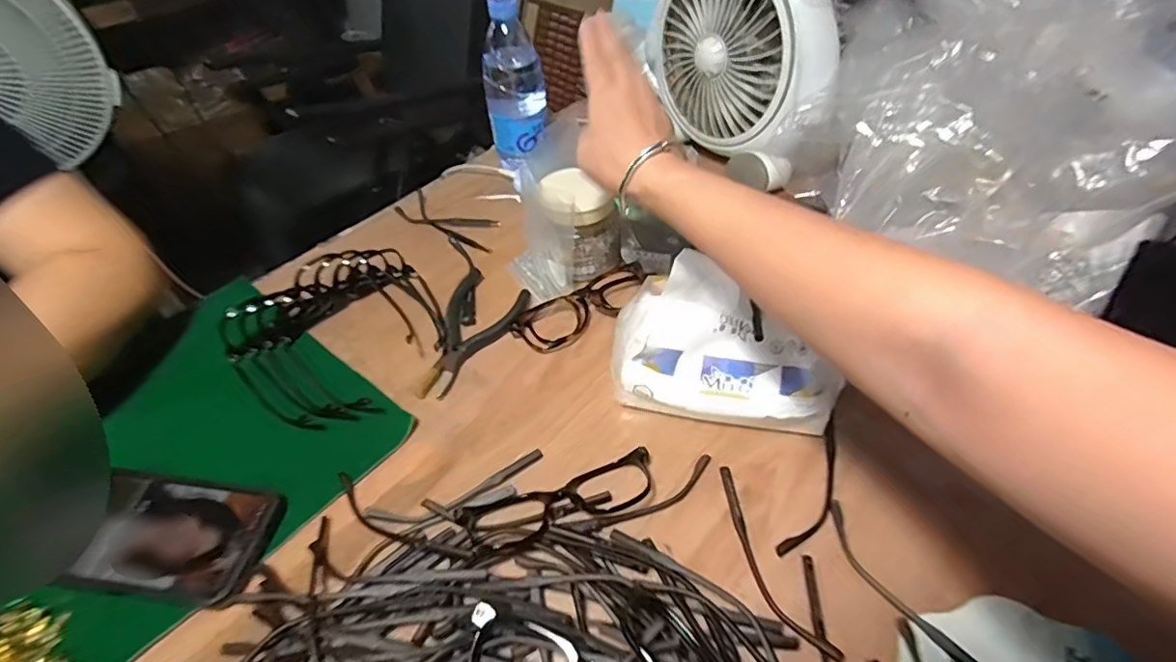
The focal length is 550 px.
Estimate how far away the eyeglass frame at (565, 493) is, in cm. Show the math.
Edge pixels: (456, 524), (650, 457)
Physical size parallel to the image plane ≈ 14.3 cm
Apparent size = √((650 - 456)² + (524 - 457)²) = 205 px
Distance from the camera = focal length · physical size / apparent size = 550 · 14.3 / 205 = 38.4 cm
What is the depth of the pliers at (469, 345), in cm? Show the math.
Edge pixels: (526, 289), (438, 399)
Physical size parallel to the image plane ≈ 13.1 cm
Apparent size = √((526 - 438)² + (399 - 289)²) = 141 px
Distance from the camera = focal length · physical size / apparent size = 550 · 13.1 / 141 = 51.1 cm
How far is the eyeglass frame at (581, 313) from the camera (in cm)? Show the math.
Edge pixels: (515, 337), (649, 275)
Physical size parallel to the image plane ≈ 13.8 cm
Apparent size = √((649 - 515)² + (337 - 275)²) = 148 px
Distance from the camera = focal length · physical size / apparent size = 550 · 13.8 / 148 = 51.3 cm
